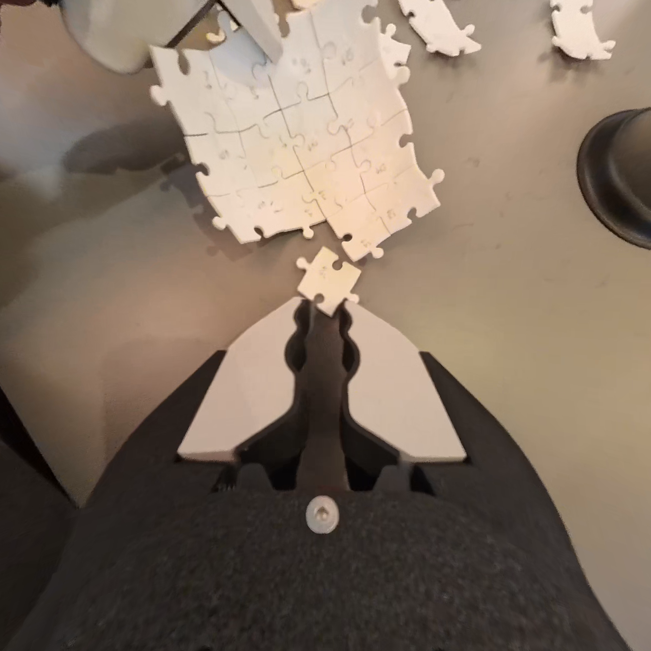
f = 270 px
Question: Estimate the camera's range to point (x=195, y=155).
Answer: 11.7 centimetres

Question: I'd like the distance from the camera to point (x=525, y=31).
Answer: 17.6 centimetres

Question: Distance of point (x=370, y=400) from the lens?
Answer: 7.6 centimetres

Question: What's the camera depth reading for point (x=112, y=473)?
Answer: 5.8 centimetres

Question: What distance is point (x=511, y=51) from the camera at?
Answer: 17.4 centimetres

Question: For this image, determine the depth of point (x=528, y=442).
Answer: 14.1 centimetres

